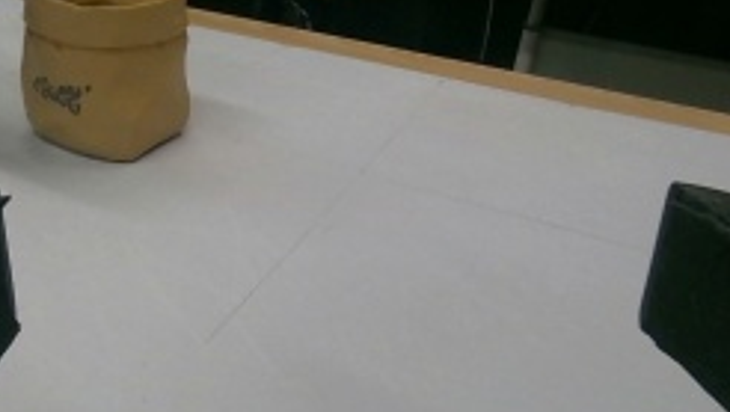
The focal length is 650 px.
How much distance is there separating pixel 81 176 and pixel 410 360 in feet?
0.577

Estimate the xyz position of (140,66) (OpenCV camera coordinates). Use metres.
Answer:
(-0.104, -0.065, 0.285)

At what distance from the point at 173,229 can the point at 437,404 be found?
0.128 m

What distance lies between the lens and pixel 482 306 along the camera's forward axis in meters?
0.248

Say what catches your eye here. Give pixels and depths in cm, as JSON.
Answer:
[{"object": "pot", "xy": [102, 78], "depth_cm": 27.9}]

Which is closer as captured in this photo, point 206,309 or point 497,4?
point 206,309

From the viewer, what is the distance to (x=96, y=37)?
26.9 centimetres

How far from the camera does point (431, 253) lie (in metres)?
0.273

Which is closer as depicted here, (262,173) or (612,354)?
(612,354)

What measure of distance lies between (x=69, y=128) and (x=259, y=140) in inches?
3.84

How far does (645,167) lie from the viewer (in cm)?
36.6

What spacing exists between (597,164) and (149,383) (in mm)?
263

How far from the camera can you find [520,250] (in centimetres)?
28.3

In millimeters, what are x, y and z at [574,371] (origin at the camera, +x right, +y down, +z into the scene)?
(68, 55, 227)

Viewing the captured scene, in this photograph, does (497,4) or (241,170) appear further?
(497,4)

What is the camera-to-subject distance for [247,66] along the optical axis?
0.428 m

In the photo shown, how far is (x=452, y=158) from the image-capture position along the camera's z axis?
0.349 metres

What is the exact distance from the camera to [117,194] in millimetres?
280
